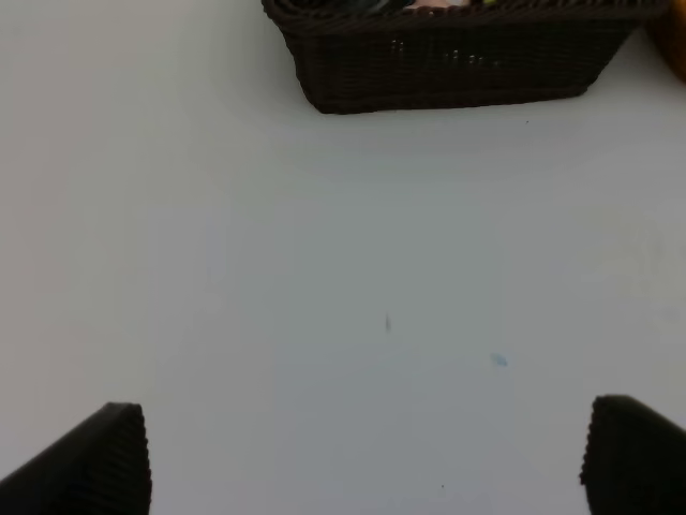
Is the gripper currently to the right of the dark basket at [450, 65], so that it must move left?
no
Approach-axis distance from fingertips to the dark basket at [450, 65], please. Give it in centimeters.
40.1 centimeters
